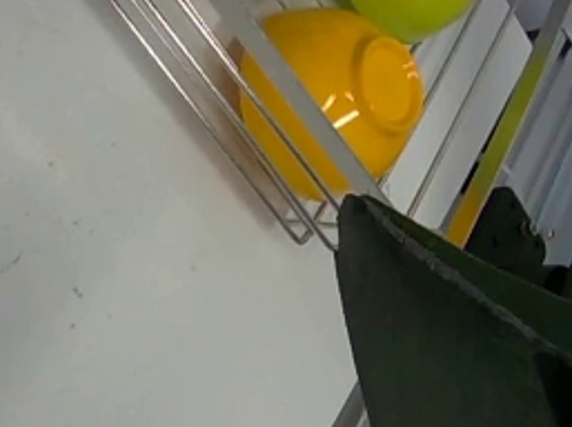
true distance point column 194, row 159 to point column 343, row 121 ... 8 centimetres.
distance camera to point column 412, row 5 ... 55 centimetres.
point column 274, row 227 distance from point column 379, row 350 ... 39 centimetres.
depth reading for point column 274, row 227 ... 52 centimetres.
point column 357, row 114 depth from viewpoint ... 46 centimetres.
